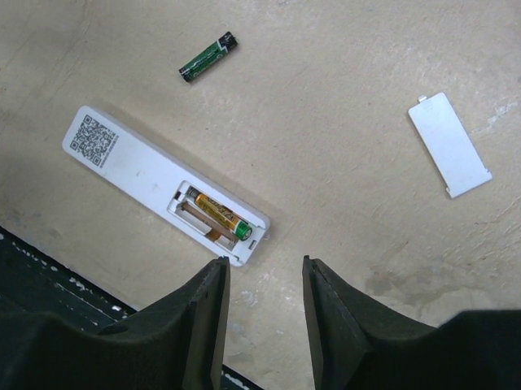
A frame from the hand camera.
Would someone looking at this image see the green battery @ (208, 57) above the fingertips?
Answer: Yes
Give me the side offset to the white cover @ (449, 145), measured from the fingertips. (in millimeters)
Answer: Right by 111 millimeters
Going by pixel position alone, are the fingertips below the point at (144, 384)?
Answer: No
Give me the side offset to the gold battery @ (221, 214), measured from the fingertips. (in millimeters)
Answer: Left by 29 millimeters
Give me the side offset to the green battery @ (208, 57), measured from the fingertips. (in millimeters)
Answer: Left by 38 millimeters
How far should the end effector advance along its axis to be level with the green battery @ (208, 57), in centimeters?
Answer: 14.3 centimeters
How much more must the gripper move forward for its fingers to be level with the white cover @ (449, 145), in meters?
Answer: 0.088 meters
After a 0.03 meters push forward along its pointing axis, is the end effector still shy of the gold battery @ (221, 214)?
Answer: Yes
